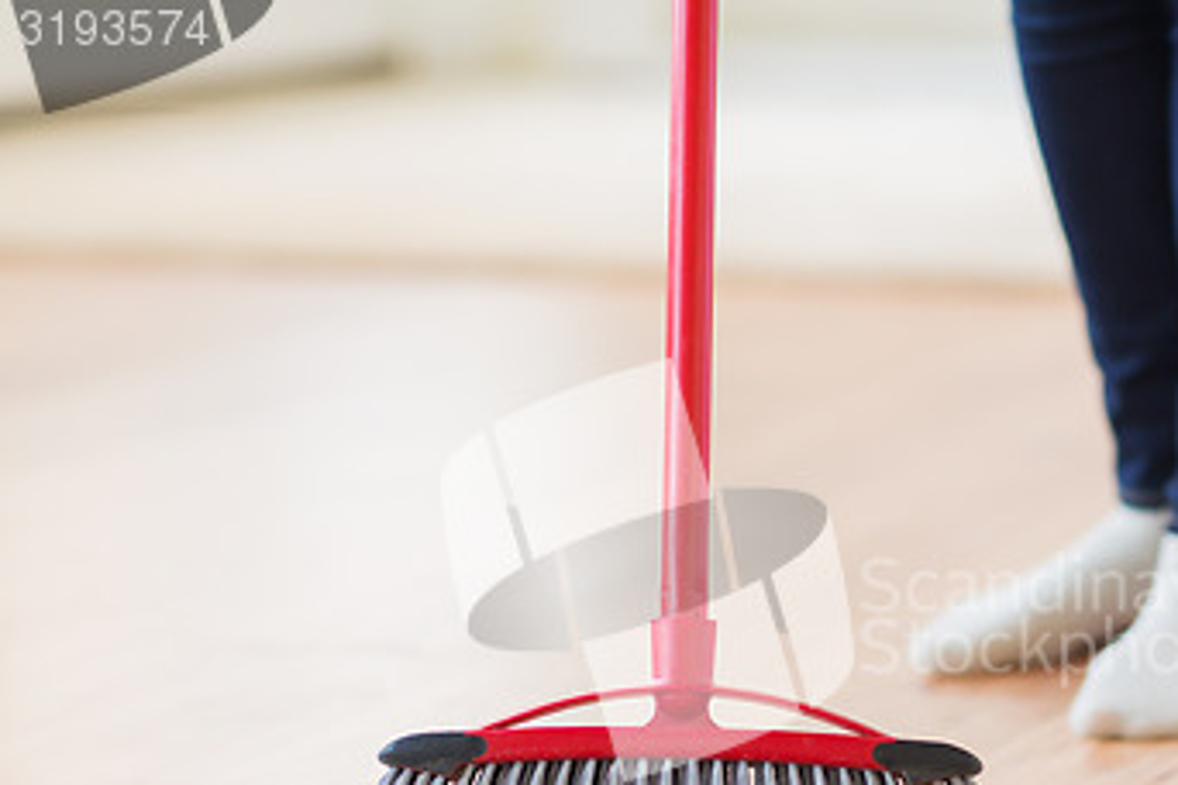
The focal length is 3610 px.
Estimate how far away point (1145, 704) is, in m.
1.944
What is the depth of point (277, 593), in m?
2.209
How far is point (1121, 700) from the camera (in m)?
1.942
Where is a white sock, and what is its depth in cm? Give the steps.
Location: (1052, 604)
Endpoints: (921, 669), (1165, 525)
Size in the image = sqrt((1165 - 921)^2 + (669 - 525)^2) = 283 px
True size: about 16.5 cm
Distance from the camera = focal length * true size / size in the image = 3610 * 16.5 / 283 = 210.5 cm
